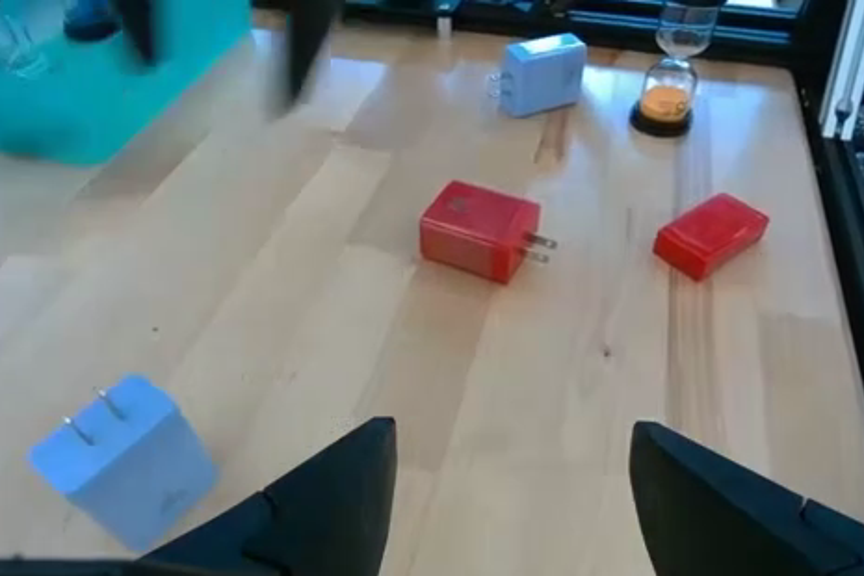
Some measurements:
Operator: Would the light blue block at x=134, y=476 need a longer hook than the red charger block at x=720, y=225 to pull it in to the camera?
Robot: no
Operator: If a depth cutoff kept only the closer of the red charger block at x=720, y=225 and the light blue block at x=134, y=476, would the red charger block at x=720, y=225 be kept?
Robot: no
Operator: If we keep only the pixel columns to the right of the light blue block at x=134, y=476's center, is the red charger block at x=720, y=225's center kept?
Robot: yes
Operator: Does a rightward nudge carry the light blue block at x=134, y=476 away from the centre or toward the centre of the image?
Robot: toward the centre
